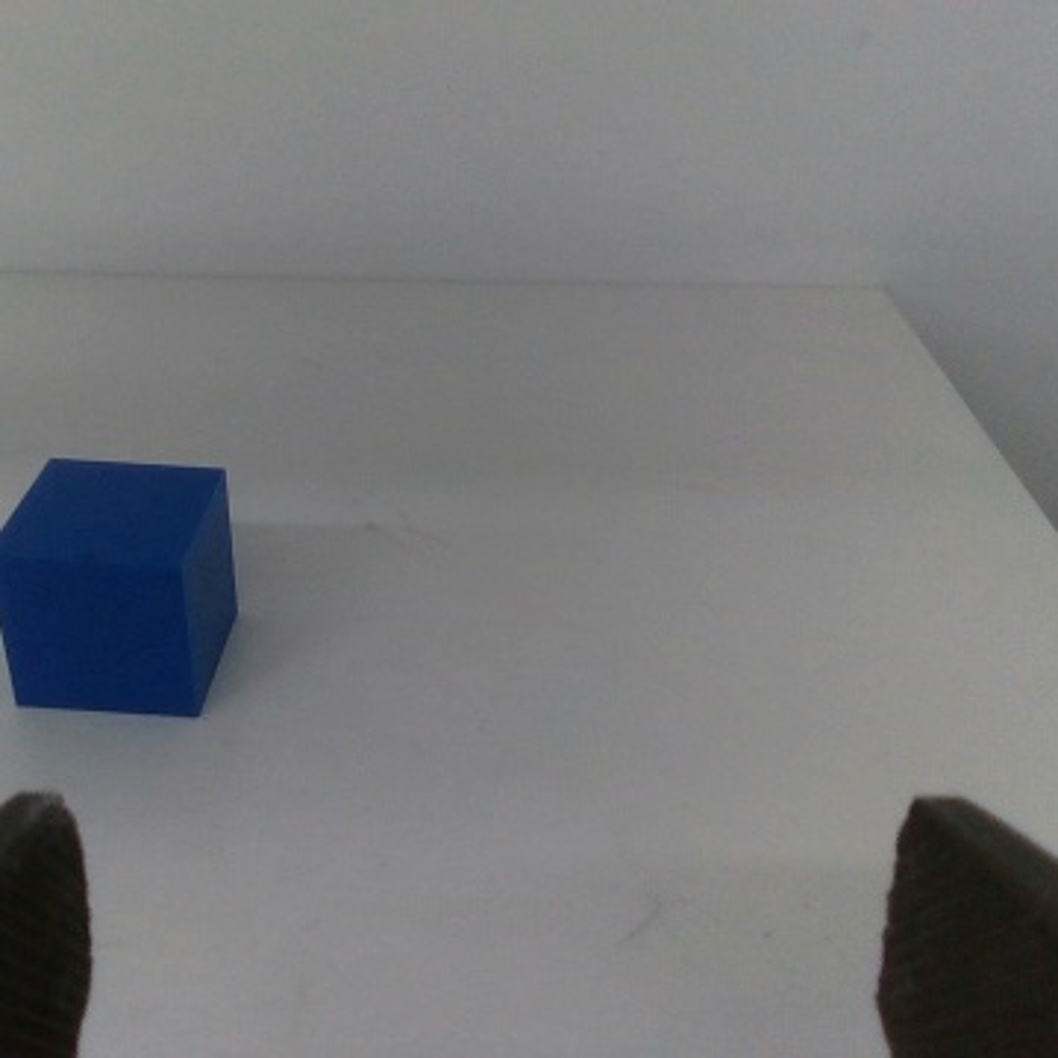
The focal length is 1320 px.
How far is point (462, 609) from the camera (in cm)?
40.7
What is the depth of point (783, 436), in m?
0.505
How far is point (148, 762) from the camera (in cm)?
34.7
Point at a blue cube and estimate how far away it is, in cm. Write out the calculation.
Position in the image: (107, 592)
Endpoints: (104, 709), (118, 462)
Size in pixels = √((118 - 104)² + (709 - 462)²) = 247 px
Actual size ≈ 6.8 cm
Distance = focal length × actual size / size in pixels = 1320 × 6.8 / 247 = 36.3 cm
